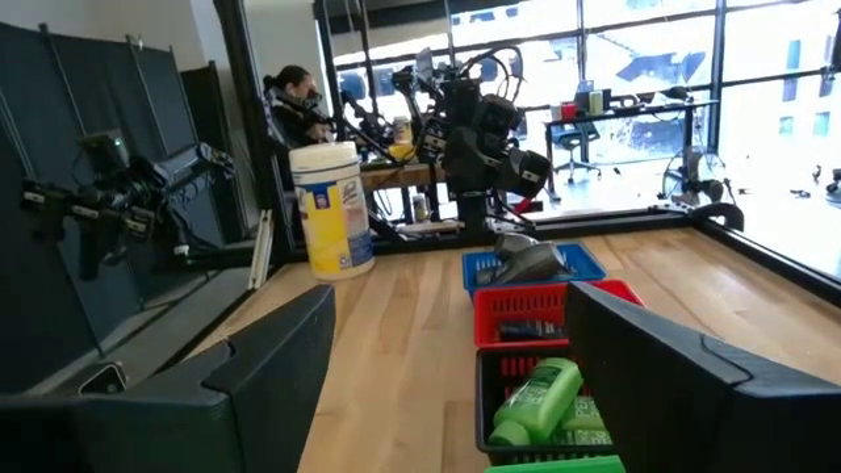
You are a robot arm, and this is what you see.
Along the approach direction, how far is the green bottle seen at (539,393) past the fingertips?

5.4 in

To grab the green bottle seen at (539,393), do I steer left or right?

Right

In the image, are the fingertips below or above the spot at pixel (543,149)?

Below

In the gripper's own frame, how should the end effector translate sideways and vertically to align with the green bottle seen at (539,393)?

Right by 2.8 in / down by 5.8 in

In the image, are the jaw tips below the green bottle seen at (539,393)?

No

